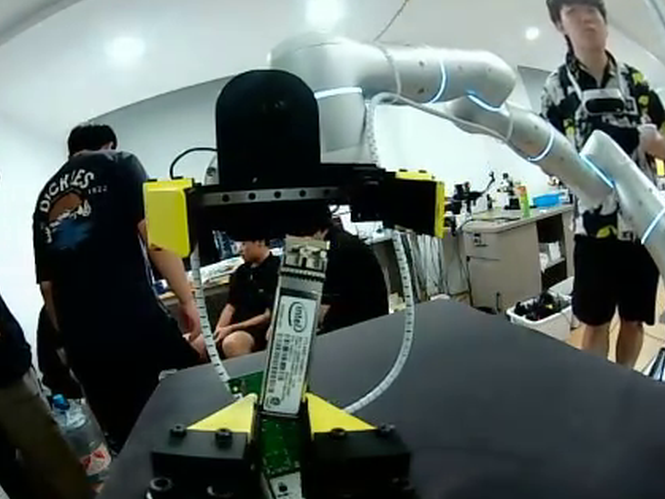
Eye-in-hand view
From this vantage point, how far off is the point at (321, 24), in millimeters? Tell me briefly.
The depth of the point at (321, 24) is 2360 millimeters.
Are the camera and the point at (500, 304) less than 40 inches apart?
no
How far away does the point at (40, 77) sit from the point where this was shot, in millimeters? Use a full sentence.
From the lens, the point at (40, 77) is about 1587 millimeters away.
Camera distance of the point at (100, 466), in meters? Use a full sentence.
The range from the camera to the point at (100, 466) is 1.103 meters.
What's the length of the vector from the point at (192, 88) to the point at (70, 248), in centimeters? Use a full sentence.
The actual distance between the point at (192, 88) and the point at (70, 248) is close to 264.3 centimeters.
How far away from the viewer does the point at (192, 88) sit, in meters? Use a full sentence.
The point at (192, 88) lies at roughly 2.755 meters from the camera.
